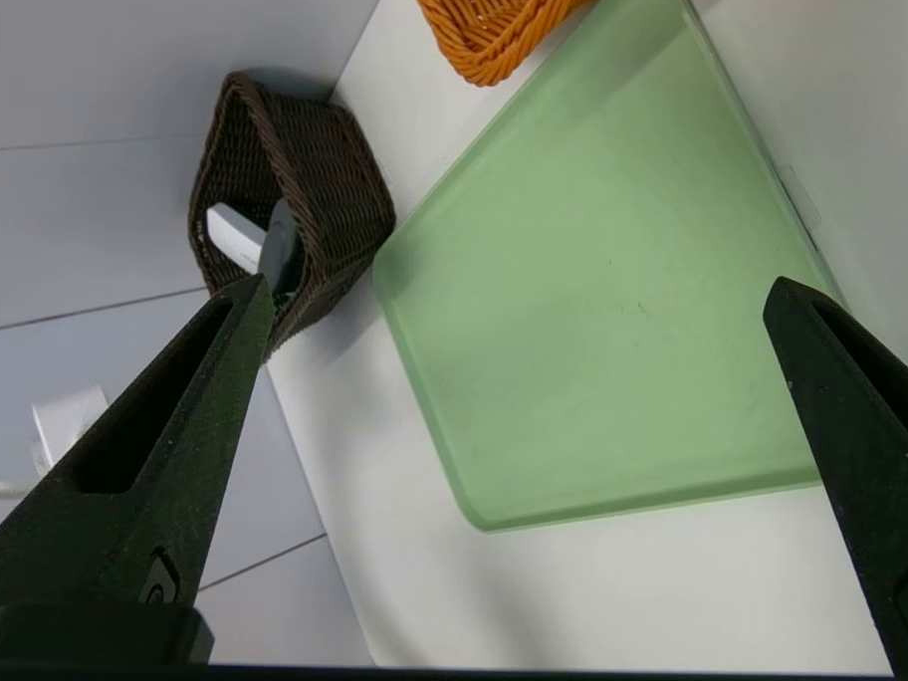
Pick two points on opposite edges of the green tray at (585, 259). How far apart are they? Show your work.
Physical size ≈ 27.4 cm
Edges: (524, 85), (685, 501)
Apparent size = √((685 − 524)² + (501 − 85)²) = 446 px
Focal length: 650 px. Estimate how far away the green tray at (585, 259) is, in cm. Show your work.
Depth = focal length × physical size ÷ apparent size = 650 × 27.4 ÷ 446 = 39.9 cm
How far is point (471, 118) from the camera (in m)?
0.463
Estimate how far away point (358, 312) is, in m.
0.676
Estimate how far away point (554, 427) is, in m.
0.462
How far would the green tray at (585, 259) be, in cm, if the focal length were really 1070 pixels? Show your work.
Depth = focal length × physical size ÷ apparent size = 1070 × 27.4 ÷ 446 = 65.7 cm
